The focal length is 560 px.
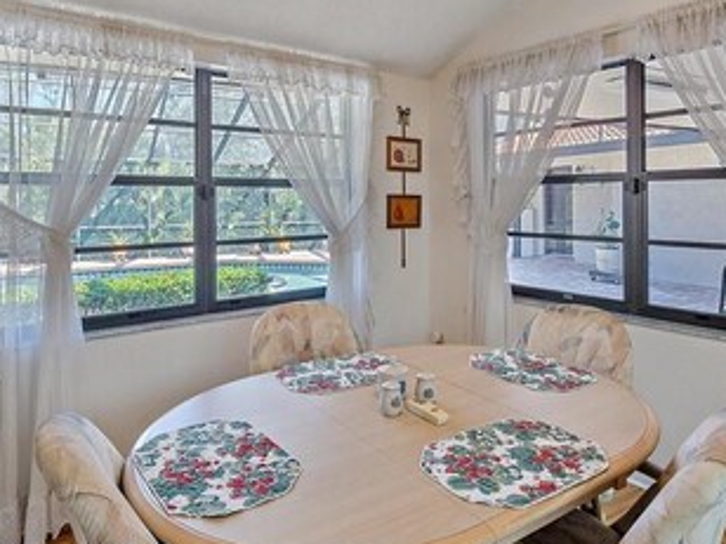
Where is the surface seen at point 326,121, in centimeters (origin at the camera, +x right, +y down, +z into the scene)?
(-20, -87, 309)

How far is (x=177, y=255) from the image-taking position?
2860mm

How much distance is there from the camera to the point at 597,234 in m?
2.97

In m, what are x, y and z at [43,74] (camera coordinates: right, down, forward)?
(-1.33, -0.84, 2.26)

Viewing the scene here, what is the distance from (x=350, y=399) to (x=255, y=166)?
162cm

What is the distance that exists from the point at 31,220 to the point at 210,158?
89 centimetres

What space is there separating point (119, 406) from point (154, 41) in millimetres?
1683

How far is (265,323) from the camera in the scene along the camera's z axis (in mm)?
2366

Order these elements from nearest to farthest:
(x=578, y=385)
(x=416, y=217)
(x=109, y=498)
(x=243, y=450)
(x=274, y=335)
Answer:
(x=109, y=498)
(x=243, y=450)
(x=578, y=385)
(x=274, y=335)
(x=416, y=217)

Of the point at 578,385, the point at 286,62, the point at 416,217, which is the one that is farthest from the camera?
the point at 416,217

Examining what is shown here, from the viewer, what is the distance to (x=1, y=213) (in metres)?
2.24

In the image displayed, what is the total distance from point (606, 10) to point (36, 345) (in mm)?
3020

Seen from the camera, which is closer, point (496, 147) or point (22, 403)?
point (22, 403)

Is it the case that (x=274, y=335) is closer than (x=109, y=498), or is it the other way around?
(x=109, y=498)

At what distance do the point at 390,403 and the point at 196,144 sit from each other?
1.78 meters

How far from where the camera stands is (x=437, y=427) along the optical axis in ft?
5.44

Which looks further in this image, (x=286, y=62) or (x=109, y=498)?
(x=286, y=62)

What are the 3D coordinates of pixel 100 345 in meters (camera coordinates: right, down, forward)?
(-1.18, 0.30, 2.61)

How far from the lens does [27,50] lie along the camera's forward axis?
7.23ft

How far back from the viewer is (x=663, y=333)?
2.66 meters

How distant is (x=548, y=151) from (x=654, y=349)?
1104 millimetres

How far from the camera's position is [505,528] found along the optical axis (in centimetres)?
121

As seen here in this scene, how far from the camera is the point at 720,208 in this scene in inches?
96.9
